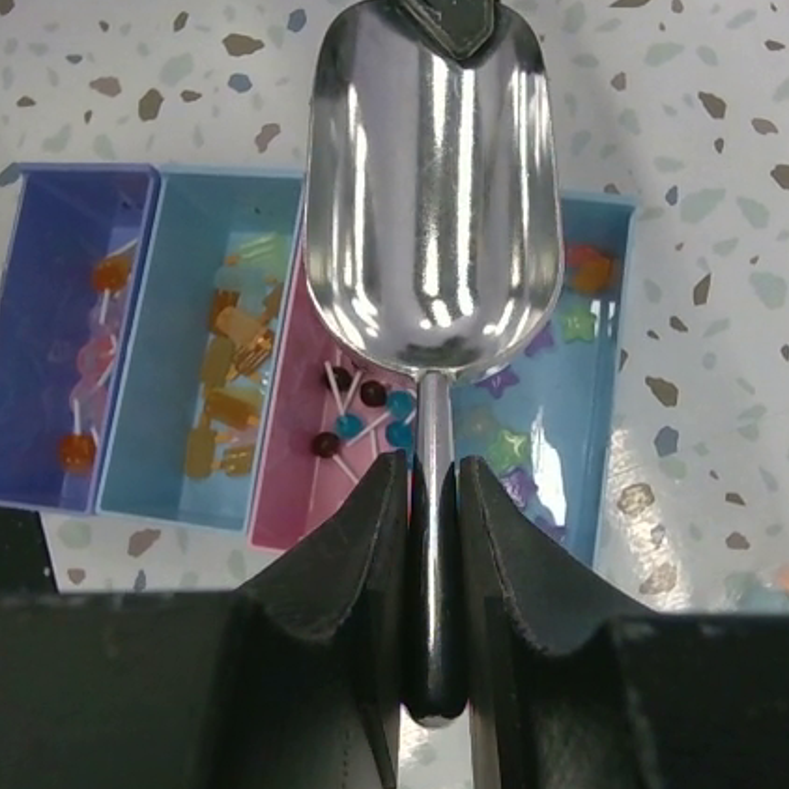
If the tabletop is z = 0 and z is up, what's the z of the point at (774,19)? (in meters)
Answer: 0.000
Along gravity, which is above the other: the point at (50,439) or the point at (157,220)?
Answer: point at (157,220)
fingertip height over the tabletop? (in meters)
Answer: 0.230
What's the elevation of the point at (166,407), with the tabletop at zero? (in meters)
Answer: 0.034
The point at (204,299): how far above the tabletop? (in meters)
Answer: 0.018
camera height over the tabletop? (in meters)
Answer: 0.378
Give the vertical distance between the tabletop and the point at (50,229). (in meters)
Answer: 0.050
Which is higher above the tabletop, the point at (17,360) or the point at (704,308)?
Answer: point at (17,360)
